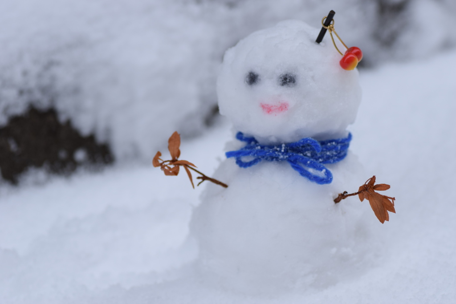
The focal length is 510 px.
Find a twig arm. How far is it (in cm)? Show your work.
Location: (207, 178)
Edge pixels: (188, 168), (227, 187)
Size in pixels = sqrt((227 - 188)**2 + (187 - 168)**2) = 43 px
Physical size ~ 2.5 cm
Distance = focal length * physical size / size in pixels = 510 * 2.5 / 43 = 29.7 cm
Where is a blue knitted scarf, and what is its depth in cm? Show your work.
Location: (296, 155)
Edge pixels: (226, 152), (344, 157)
Size in pixels = sqrt((344 - 226)**2 + (157 - 152)**2) = 118 px
Physical size ~ 6.6 cm
Distance = focal length * physical size / size in pixels = 510 * 6.6 / 118 = 28.5 cm
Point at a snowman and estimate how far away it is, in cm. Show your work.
Location: (283, 168)
Edge pixels: (276, 290), (292, 20)
Size in pixels = sqrt((292 - 276)**2 + (290 - 20)**2) = 270 px
Physical size ~ 15.2 cm
Distance = focal length * physical size / size in pixels = 510 * 15.2 / 270 = 28.7 cm
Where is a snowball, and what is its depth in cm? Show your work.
Location: (287, 86)
Edge pixels: (221, 71), (359, 101)
Size in pixels = sqrt((359 - 221)**2 + (101 - 71)**2) = 141 px
Physical size ~ 7.8 cm
Distance = focal length * physical size / size in pixels = 510 * 7.8 / 141 = 28.2 cm
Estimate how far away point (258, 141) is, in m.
0.30
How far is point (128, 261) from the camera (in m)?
0.36
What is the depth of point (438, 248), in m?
0.30
